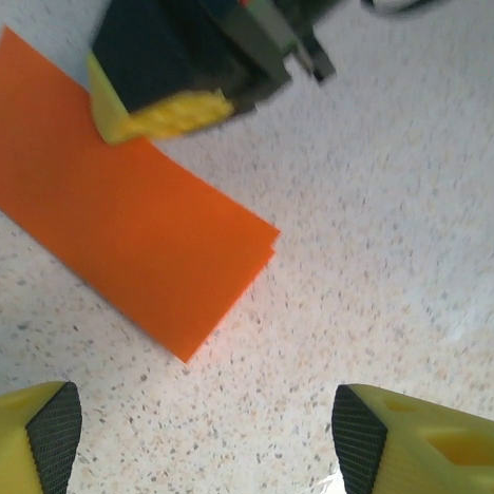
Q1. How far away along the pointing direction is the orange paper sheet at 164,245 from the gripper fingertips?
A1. 0.120 m.

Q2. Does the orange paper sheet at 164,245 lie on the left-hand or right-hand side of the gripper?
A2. Left.

